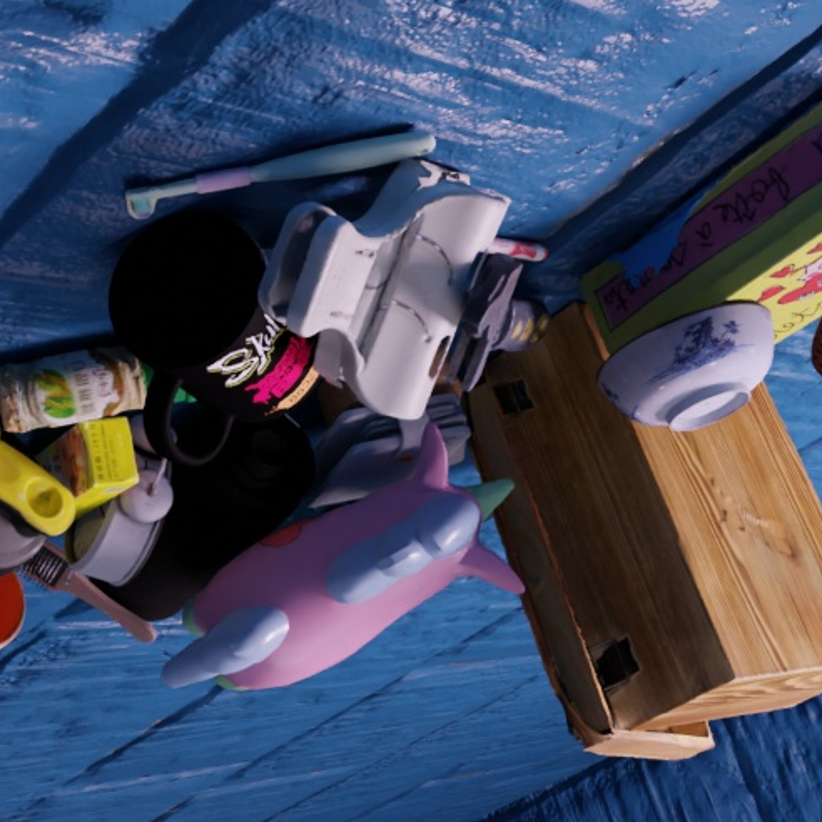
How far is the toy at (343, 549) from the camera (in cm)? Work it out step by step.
Edges: (187, 620), (510, 492)
Real size across the view ≈ 21.7 cm
Apparent size = √((510 − 187)² + (620 − 492)²) = 347 px
Focal length ≈ 1530 px
Depth = focal length × real size / apparent size = 1530 × 21.7 / 347 = 95.7 cm
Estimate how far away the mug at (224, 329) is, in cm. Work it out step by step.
Edges: (151, 223), (259, 421)
Real size across the view ≈ 11.6 cm
Apparent size = √((259 − 151)² + (421 − 223)²) = 226 px
Depth = focal length × real size / apparent size = 1530 × 11.6 / 226 = 78.5 cm
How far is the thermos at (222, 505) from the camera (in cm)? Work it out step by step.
Edges: (110, 596), (305, 431)
Real size across the view ≈ 16.9 cm
Apparent size = √((305 − 110)² + (596 − 431)²) = 255 px
Depth = focal length × real size / apparent size = 1530 × 16.9 / 255 = 101.4 cm
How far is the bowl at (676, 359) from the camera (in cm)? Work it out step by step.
Edges: (604, 392), (771, 314)
Real size across the view ≈ 11.3 cm
Apparent size = √((771 − 604)² + (392 − 314)²) = 184 px
Depth = focal length × real size / apparent size = 1530 × 11.3 / 184 = 94.0 cm
